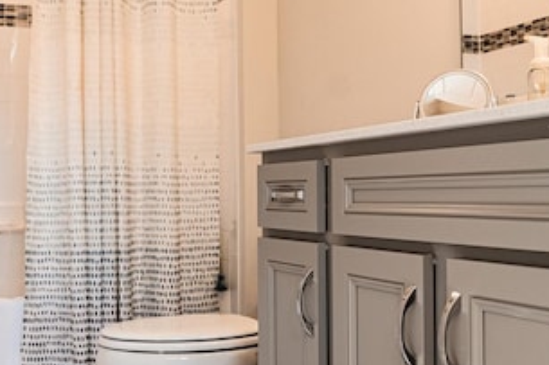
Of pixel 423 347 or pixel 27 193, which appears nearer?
pixel 423 347

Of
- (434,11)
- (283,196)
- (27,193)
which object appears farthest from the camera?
(27,193)

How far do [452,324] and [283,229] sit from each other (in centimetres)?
55

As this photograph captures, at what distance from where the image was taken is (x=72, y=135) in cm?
248

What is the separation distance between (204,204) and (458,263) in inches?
63.6

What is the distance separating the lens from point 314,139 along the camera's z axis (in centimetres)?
150

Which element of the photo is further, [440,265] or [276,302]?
[276,302]

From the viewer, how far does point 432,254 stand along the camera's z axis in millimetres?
1203

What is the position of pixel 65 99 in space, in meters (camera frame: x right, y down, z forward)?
(-0.70, -0.28, 2.49)

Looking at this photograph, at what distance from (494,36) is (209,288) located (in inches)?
51.3

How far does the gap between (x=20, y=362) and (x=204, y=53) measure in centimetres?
126

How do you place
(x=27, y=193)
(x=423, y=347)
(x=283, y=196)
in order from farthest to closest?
(x=27, y=193) > (x=283, y=196) > (x=423, y=347)

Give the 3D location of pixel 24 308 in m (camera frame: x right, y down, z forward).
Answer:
(-0.85, 0.43, 2.50)

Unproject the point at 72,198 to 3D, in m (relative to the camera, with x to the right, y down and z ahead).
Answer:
(-0.68, 0.05, 2.49)

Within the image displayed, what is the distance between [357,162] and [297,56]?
135 cm

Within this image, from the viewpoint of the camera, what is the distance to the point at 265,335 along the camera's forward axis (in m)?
1.68

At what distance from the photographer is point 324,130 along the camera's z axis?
249 centimetres

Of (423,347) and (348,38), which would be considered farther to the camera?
(348,38)

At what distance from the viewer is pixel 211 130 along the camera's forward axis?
2676 millimetres

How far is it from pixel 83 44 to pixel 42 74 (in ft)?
0.58

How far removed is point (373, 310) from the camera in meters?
1.31

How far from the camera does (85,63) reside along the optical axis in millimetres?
2521

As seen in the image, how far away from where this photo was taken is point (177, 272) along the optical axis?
2.59 metres
